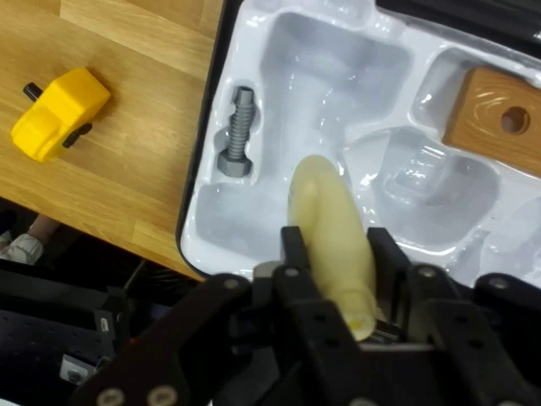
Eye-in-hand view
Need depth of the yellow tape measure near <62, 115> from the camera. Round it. 25 centimetres
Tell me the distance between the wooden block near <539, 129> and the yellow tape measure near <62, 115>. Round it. 26 centimetres
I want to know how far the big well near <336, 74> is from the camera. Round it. 22 centimetres
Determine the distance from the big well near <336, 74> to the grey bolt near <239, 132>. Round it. 6 centimetres
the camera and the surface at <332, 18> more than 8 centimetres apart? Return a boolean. true
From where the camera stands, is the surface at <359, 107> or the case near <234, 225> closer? the surface at <359, 107>
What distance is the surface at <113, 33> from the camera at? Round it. 26 centimetres
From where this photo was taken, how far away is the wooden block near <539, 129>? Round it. 20 centimetres
